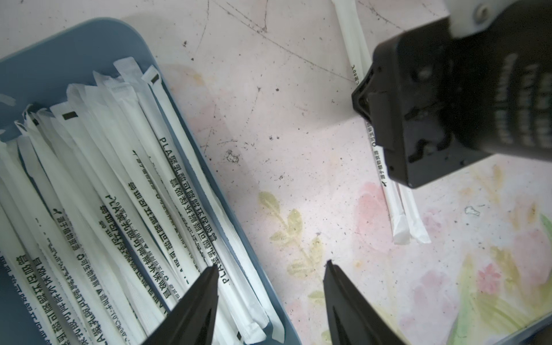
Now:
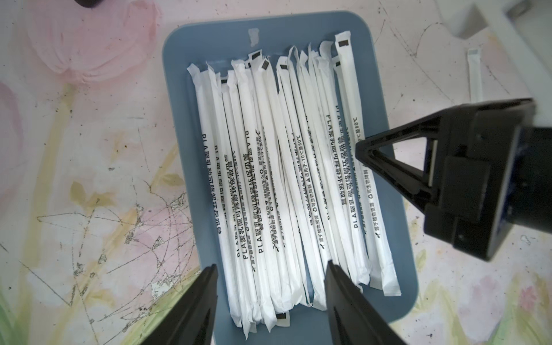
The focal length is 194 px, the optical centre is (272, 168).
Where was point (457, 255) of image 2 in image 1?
[383, 260]
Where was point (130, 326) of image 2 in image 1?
out of view
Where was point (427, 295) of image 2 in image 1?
hidden
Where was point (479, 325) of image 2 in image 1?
[430, 331]
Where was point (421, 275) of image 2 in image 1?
hidden
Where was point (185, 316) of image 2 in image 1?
on the gripper
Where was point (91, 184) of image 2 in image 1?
out of view
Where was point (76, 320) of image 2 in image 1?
out of view
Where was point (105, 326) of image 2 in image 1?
out of view
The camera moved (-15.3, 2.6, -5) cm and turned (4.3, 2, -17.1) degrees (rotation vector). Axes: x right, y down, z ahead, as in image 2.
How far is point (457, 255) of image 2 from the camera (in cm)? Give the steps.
In image 1: (383, 260)
Lens distortion: small, but non-square pixels can throw off triangulation
Depth by eye ≈ 23.3 cm
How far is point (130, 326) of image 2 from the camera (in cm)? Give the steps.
In image 1: out of view, so can't triangulate
Depth by eye ≈ 17.9 cm
